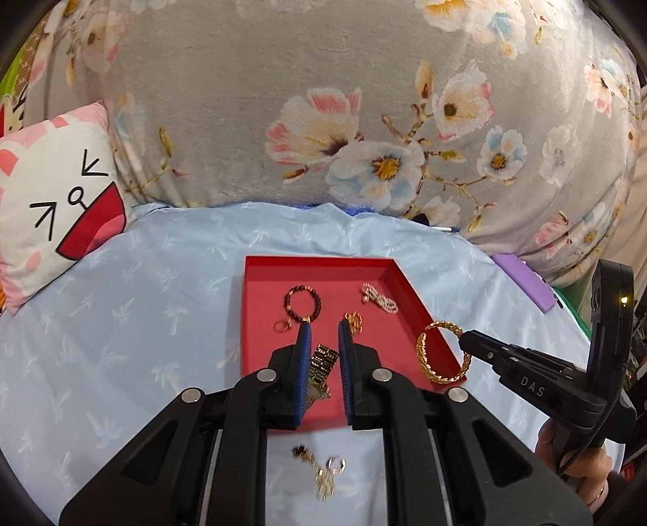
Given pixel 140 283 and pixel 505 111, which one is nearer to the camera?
pixel 140 283

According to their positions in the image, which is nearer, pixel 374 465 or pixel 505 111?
pixel 374 465

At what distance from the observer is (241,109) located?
1.265ft

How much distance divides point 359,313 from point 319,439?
0.199 m

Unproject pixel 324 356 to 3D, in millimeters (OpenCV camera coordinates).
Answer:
(0, 47, 118)

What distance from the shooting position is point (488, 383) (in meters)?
0.284

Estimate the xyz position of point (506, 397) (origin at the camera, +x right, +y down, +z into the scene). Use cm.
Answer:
(27.8, 20.4, 25.9)

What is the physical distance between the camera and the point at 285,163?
19.20 inches

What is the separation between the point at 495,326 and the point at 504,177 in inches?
16.00

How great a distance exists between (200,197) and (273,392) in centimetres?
55.0

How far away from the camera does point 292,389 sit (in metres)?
0.068

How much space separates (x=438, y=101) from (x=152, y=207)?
0.672 metres

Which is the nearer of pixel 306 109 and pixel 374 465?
pixel 374 465

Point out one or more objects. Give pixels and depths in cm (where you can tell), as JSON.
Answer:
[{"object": "cartoon pillow", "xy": [56, 194]}, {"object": "floral blanket", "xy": [324, 100], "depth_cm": 39.3}, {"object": "gold chain bangle", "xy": [434, 355]}, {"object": "small charm", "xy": [320, 469], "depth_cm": 17.9}, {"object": "gold ring", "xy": [281, 324]}, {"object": "gold watch", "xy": [320, 372], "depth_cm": 11.4}]

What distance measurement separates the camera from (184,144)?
1.348 feet

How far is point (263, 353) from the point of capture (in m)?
0.281

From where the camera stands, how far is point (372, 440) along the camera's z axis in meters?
0.211

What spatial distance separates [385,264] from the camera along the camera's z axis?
418 millimetres
